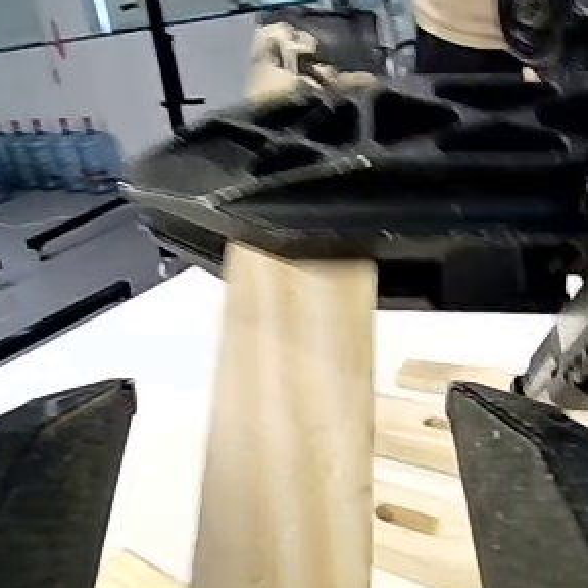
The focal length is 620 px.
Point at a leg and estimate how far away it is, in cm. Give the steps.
Location: (288, 488)
Edge pixels: (199, 517), (372, 519)
Span in pixels = √((372 - 199)² + (519 - 517)²) = 173 px
Real span ≈ 2.6 cm
Distance = focal length · real span / span in pixels = 620 · 2.6 / 173 = 9.3 cm
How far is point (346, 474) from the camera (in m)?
0.09
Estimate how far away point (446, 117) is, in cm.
10.6
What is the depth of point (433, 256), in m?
0.10
